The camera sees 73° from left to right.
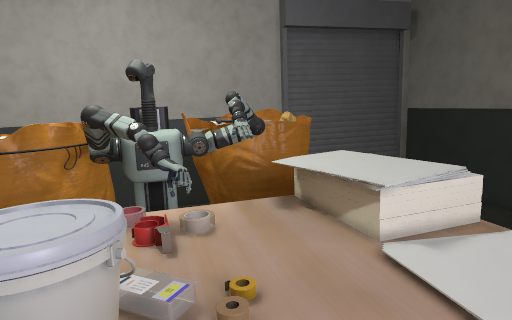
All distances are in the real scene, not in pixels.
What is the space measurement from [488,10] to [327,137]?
2.081 m

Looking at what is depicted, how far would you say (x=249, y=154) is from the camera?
1971 millimetres

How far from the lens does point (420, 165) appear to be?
1.133 m

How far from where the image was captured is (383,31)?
4.372m

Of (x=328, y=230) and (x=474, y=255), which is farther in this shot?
(x=328, y=230)

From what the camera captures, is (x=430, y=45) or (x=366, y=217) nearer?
(x=366, y=217)

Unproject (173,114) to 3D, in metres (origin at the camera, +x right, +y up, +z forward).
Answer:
(-0.913, 0.503, 3.798)

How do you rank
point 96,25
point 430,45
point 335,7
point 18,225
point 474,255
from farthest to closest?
point 430,45, point 335,7, point 96,25, point 474,255, point 18,225

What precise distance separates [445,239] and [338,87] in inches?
141.05

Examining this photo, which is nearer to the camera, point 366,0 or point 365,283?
point 365,283

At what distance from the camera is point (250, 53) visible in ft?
12.944

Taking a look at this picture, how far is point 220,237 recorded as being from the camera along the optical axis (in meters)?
1.034

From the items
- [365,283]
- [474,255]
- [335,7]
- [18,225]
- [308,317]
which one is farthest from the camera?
[335,7]

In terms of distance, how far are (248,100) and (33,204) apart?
3488mm

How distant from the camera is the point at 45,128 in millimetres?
1459

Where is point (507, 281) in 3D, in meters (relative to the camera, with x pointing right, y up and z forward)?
(0.514, -0.248, 0.701)

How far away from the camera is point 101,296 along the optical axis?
51.4cm

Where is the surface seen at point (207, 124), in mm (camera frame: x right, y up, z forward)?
(-357, 261, 2526)

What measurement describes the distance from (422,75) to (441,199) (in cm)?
389.4

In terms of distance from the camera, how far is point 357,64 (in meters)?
4.326

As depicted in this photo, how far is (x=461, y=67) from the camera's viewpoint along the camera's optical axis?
12.526ft

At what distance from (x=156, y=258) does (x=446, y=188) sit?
851 mm

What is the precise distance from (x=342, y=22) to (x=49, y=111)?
3323 millimetres
